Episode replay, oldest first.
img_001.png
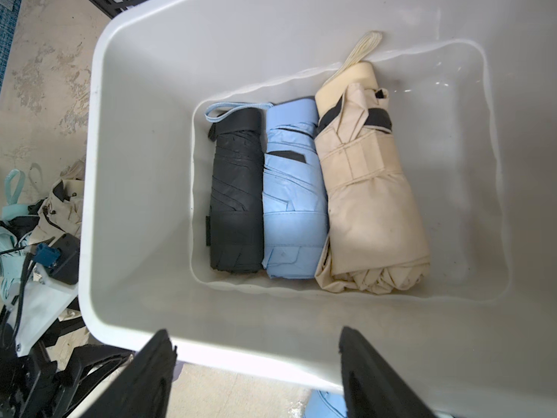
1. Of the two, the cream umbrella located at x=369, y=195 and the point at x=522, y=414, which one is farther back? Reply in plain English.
Checking the cream umbrella located at x=369, y=195 against the point at x=522, y=414, the farther from the camera turns out to be the cream umbrella located at x=369, y=195.
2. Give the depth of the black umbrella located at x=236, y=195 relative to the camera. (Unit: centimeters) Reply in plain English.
Looking through the camera, the black umbrella located at x=236, y=195 is about 25.5 centimetres away.
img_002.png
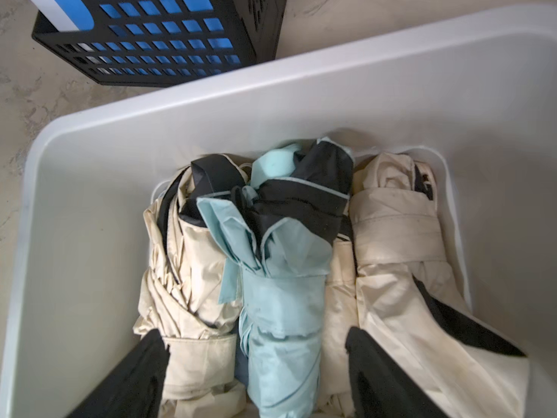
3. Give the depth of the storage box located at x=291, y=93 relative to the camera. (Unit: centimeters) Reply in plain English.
The storage box located at x=291, y=93 sits 13.8 centimetres from the camera.
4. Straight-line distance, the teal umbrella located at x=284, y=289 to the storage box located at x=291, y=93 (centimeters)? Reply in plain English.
The direct distance between the teal umbrella located at x=284, y=289 and the storage box located at x=291, y=93 works out to 10.3 centimetres.
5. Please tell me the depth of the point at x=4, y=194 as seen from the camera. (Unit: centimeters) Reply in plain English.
From where the picture was taken, the point at x=4, y=194 is about 36.5 centimetres away.
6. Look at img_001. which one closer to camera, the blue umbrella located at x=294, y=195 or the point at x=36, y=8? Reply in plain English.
Between the blue umbrella located at x=294, y=195 and the point at x=36, y=8, the lens is nearest to the blue umbrella located at x=294, y=195.
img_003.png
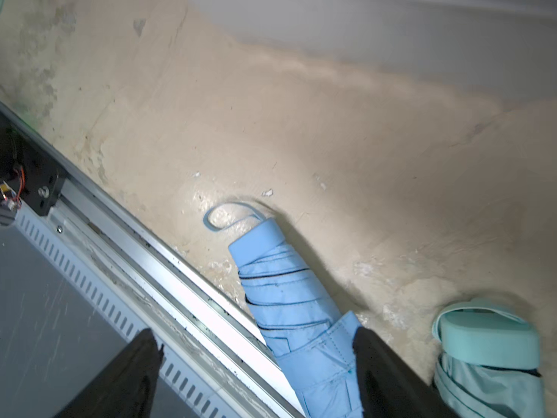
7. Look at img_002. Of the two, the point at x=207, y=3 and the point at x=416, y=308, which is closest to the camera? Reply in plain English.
Comparing how far the point at x=207, y=3 and the point at x=416, y=308 are from the camera, the nearer is the point at x=416, y=308.
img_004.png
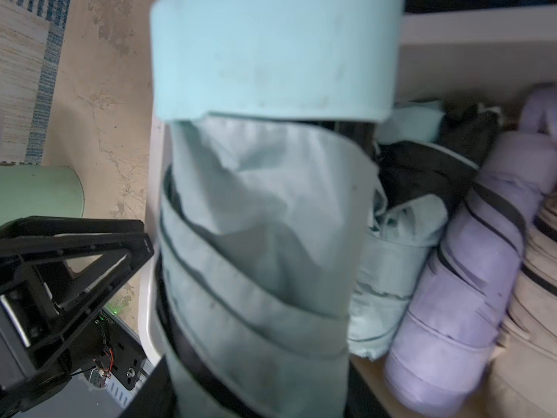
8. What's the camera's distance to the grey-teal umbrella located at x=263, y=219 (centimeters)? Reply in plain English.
From where the picture was taken, the grey-teal umbrella located at x=263, y=219 is about 6.0 centimetres away.
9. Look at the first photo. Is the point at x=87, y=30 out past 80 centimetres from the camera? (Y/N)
N
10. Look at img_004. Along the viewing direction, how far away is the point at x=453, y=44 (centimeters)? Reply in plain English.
The range from the camera to the point at x=453, y=44 is 12.4 centimetres.
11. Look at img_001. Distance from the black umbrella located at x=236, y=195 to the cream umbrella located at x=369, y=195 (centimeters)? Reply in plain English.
Measured in 3D, the distance from the cream umbrella located at x=369, y=195 to the black umbrella located at x=236, y=195 is 12.4 centimetres.
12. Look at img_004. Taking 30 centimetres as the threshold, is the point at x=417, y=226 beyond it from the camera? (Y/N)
N
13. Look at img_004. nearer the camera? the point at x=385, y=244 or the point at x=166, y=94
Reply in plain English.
When the point at x=385, y=244 and the point at x=166, y=94 are compared by distance to the camera, the closer is the point at x=166, y=94.
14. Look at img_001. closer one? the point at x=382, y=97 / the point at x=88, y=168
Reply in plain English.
Between the point at x=382, y=97 and the point at x=88, y=168, the one more in the foreground is the point at x=88, y=168.
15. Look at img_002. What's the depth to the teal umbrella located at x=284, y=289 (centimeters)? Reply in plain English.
The distance from the camera to the teal umbrella located at x=284, y=289 is 15.2 centimetres.
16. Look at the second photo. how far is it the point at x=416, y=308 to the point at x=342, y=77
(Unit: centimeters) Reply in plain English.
Taking depth into account, the point at x=416, y=308 and the point at x=342, y=77 are 12.6 centimetres apart.
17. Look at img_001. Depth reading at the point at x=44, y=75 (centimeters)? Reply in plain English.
The range from the camera to the point at x=44, y=75 is 44.0 centimetres.
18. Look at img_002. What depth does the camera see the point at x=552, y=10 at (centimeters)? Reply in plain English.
The point at x=552, y=10 sits 11.4 centimetres from the camera.
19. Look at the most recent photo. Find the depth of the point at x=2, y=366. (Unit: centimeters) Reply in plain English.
The distance between the lens and the point at x=2, y=366 is 10.8 centimetres.
